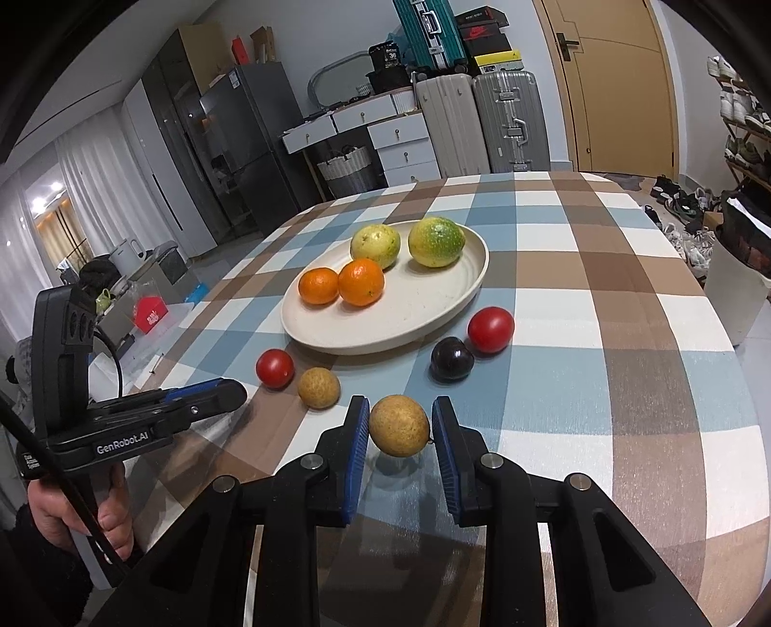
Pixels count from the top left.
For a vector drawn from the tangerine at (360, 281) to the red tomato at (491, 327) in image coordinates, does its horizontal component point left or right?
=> right
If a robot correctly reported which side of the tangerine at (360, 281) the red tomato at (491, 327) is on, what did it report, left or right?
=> right
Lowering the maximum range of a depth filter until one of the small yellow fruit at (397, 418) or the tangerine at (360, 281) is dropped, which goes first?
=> the tangerine
